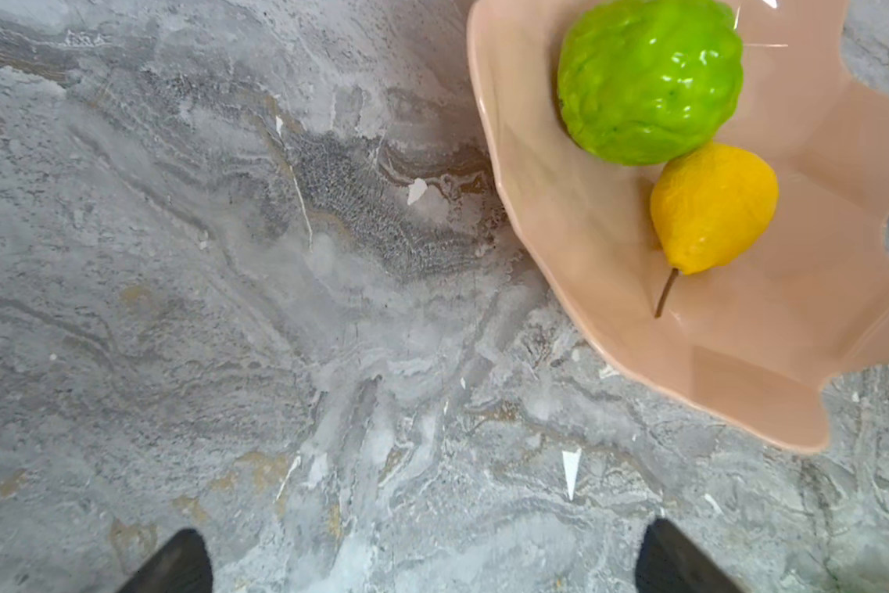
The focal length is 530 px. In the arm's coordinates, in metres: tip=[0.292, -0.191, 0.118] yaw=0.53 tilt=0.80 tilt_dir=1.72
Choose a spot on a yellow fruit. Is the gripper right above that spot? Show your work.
Yellow fruit: pixel (716, 185)
Where the gripper would land: (309, 483)
Gap right in the image ≈ 0.165 m
Gap up in the image ≈ 0.113 m
Image right, in the arm's axes = (cos(yaw), sin(yaw)) = (cos(0.53), sin(0.53)) = (0.863, 0.506)
Image up, in the arm's axes = (-sin(yaw), cos(yaw)) = (-0.506, 0.863)
Move = gap right · image right + gap up · image up = 0.165 · (0.863, 0.506) + 0.113 · (-0.506, 0.863) = (0.085, 0.181) m
Target = tip + move = (0.292, -0.191) + (0.085, 0.181) = (0.377, -0.010) m
Length of the move = √(0.085² + 0.181²) = 0.200 m
Lined up (within 0.02 m)? 0.200 ≥ 0.02, so no
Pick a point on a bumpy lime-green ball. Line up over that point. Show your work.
Bumpy lime-green ball: pixel (649, 61)
Where the gripper would land: (309, 483)
Gap right in the image ≈ 0.112 m
Gap up in the image ≈ 0.146 m
Image right, in the arm's axes = (cos(yaw), sin(yaw)) = (cos(0.53), sin(0.53)) = (0.863, 0.506)
Image up, in the arm's axes = (-sin(yaw), cos(yaw)) = (-0.506, 0.863)
Move = gap right · image right + gap up · image up = 0.112 · (0.863, 0.506) + 0.146 · (-0.506, 0.863) = (0.023, 0.183) m
Target = tip + move = (0.292, -0.191) + (0.023, 0.183) = (0.315, -0.008) m
Length of the move = √(0.023² + 0.183²) = 0.184 m
Lined up before moving (within 0.02 m)? 0.184 ≥ 0.02, so no
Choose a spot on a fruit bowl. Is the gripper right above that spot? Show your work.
Fruit bowl: pixel (810, 309)
Where the gripper would land: (309, 483)
Gap right in the image ≈ 0.225 m
Gap up in the image ≈ 0.066 m
Image right, in the arm's axes = (cos(yaw), sin(yaw)) = (cos(0.53), sin(0.53)) = (0.863, 0.506)
Image up, in the arm's axes = (-sin(yaw), cos(yaw)) = (-0.506, 0.863)
Move = gap right · image right + gap up · image up = 0.225 · (0.863, 0.506) + 0.066 · (-0.506, 0.863) = (0.161, 0.171) m
Target = tip + move = (0.292, -0.191) + (0.161, 0.171) = (0.453, -0.020) m
Length of the move = √(0.161² + 0.171²) = 0.235 m
Lined up (within 0.02 m)? 0.235 ≥ 0.02, so no
